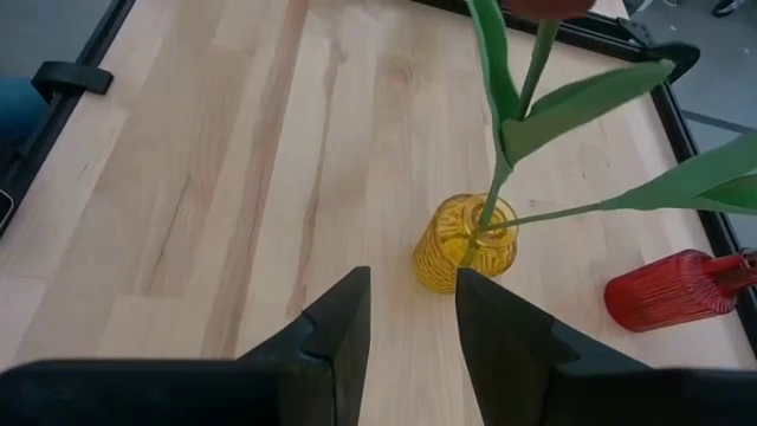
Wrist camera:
Q: Taking image rows numbered from the top, is the row of the stem at 505,224 minus the row of the red vase at 679,290 negative or positive?
A: negative
Q: Is it wrong to say that the red vase at 679,290 sits right of the yellow vase at 440,250 from the camera's point of view?
A: no
Q: If this photo were turned upside down, would the red vase at 679,290 show up to the right or left of the yellow vase at 440,250?
A: left
